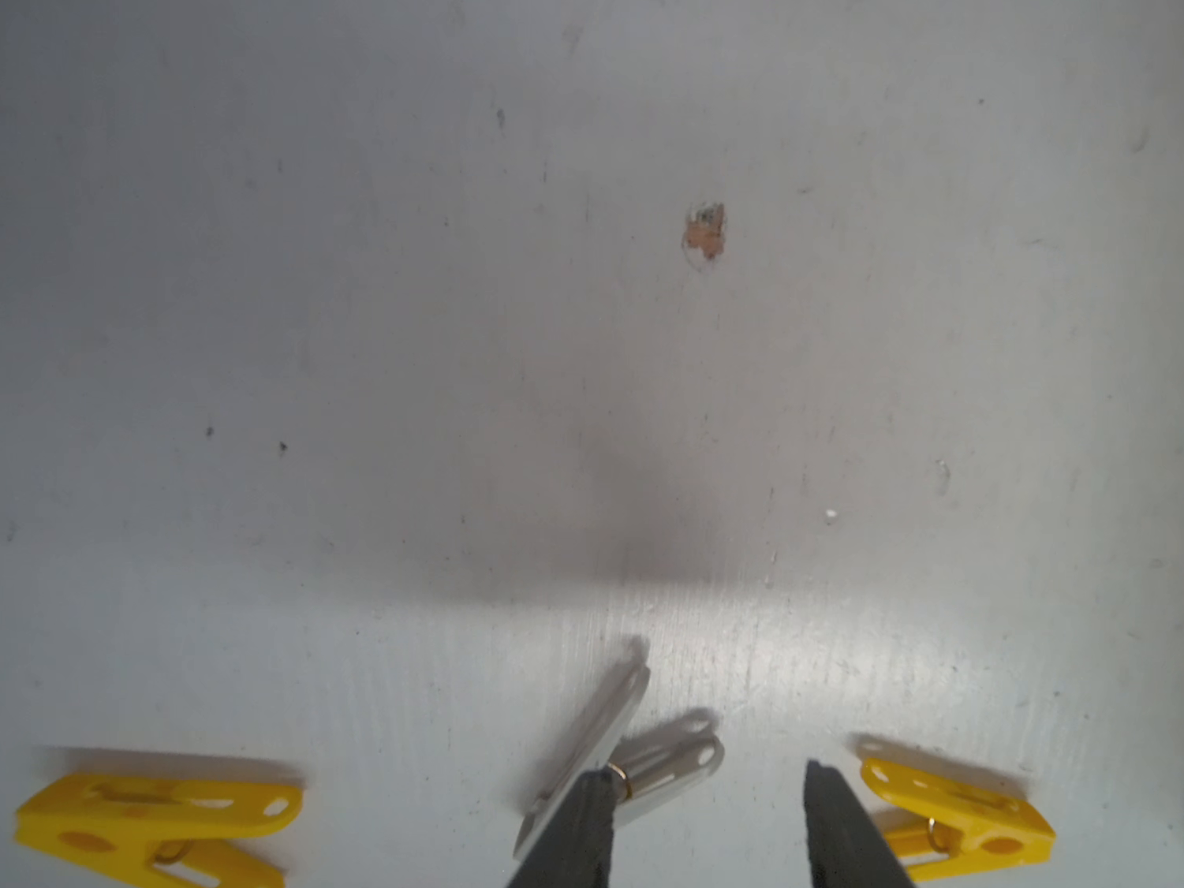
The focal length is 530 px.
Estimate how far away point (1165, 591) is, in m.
0.138
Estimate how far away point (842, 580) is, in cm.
13.1
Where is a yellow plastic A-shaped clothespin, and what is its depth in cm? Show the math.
Location: (980, 826)
Endpoints: (936, 877), (964, 784)
Apparent size = sqrt((964 - 936)^2 + (877 - 784)^2) = 97 px
Real size: about 2.6 cm
Depth = focal length * real size / apparent size = 530 * 2.6 / 97 = 14.2 cm
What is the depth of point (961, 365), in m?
0.121
